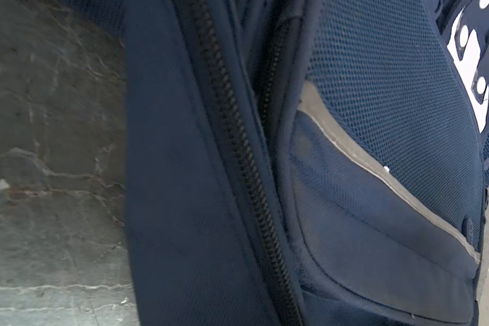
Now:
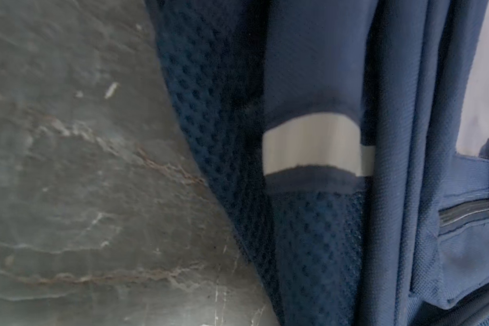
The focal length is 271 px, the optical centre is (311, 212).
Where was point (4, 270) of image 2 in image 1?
out of view
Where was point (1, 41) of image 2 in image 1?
out of view
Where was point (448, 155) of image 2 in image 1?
out of view
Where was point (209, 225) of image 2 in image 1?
out of view
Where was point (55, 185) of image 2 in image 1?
out of view
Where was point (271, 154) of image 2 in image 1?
out of view
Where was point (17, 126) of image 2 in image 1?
out of view
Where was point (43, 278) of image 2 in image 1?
out of view
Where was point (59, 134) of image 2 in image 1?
out of view
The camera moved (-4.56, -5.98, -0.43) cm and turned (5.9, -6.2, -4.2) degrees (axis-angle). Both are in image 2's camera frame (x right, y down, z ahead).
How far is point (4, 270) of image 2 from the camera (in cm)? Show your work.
Same point in image 1: out of view, so can't triangulate
Estimated depth ≈ 7.5 cm
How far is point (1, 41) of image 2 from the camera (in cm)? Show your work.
Same point in image 1: out of view, so can't triangulate
Estimated depth ≈ 7.0 cm
